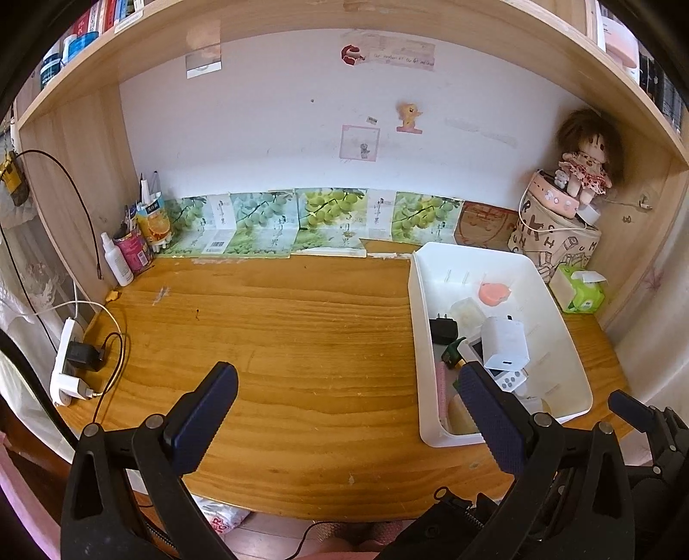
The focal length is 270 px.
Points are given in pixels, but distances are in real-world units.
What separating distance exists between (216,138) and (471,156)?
1.756 ft

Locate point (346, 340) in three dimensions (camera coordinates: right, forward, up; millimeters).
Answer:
(1, 395, -79)

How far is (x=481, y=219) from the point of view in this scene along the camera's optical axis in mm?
564

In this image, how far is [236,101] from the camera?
390mm

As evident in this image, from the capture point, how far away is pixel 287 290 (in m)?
0.463

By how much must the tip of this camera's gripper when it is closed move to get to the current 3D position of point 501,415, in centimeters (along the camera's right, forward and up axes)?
(5.1, -6.3, -0.6)

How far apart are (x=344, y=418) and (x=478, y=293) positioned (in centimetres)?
33.9

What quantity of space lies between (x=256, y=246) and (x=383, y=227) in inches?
11.49

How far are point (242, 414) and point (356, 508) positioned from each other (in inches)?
7.40

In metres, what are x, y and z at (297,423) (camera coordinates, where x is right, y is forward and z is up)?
(-0.060, 0.300, -0.171)

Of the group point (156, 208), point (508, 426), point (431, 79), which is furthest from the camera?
point (156, 208)

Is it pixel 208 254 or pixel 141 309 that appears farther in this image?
pixel 208 254

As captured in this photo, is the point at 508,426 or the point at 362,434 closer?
the point at 508,426

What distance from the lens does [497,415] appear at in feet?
0.229

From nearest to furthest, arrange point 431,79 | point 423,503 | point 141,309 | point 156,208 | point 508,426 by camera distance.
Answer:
1. point 508,426
2. point 423,503
3. point 431,79
4. point 141,309
5. point 156,208

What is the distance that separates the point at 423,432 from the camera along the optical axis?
27.5 cm

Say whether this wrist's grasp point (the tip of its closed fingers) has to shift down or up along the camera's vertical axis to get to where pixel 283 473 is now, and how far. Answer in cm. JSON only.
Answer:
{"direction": "down", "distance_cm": 18.4}

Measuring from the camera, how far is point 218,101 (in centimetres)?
38.5

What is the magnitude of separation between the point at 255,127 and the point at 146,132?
283mm

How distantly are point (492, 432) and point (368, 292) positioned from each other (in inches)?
15.70

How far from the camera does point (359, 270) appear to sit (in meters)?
0.506

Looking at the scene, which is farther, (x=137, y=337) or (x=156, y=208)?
(x=156, y=208)

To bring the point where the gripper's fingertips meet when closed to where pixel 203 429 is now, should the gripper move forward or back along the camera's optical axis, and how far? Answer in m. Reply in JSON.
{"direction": "back", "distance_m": 0.060}

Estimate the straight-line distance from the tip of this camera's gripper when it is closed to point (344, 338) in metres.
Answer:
0.269

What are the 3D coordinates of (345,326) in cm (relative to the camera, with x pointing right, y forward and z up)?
(-0.1, 41.2, -6.0)

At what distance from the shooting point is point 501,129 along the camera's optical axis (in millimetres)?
408

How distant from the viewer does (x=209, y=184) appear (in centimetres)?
51.5
